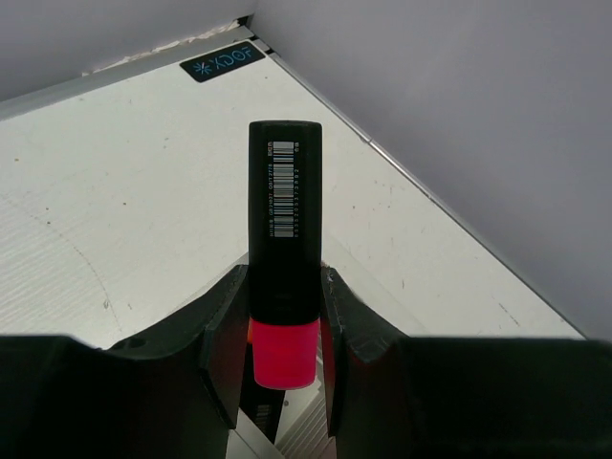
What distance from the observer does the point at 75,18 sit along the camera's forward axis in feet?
1.062

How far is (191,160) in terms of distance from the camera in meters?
0.344

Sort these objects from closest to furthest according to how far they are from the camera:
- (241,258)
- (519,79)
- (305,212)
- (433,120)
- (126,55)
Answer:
1. (305,212)
2. (241,258)
3. (519,79)
4. (126,55)
5. (433,120)

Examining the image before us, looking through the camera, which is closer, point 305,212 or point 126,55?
point 305,212

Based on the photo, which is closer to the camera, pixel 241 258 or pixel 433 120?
pixel 241 258

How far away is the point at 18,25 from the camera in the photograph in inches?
11.61

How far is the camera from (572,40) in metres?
0.324

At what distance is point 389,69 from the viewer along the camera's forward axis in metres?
0.433

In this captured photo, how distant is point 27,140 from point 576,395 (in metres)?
0.373

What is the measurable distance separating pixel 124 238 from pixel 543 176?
1.358 ft

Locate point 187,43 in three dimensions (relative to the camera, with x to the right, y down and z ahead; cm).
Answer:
(-12.6, -21.5, 42.3)

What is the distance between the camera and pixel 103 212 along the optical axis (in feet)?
0.959

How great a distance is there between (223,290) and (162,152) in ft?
0.853

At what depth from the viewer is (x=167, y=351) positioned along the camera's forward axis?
67 millimetres

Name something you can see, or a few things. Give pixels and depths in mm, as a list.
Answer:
- pink cap (285, 356): 141 mm

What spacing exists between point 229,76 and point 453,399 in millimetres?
436

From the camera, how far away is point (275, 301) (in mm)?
137

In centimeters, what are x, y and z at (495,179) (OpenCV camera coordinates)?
(22.5, -6.2, 42.6)
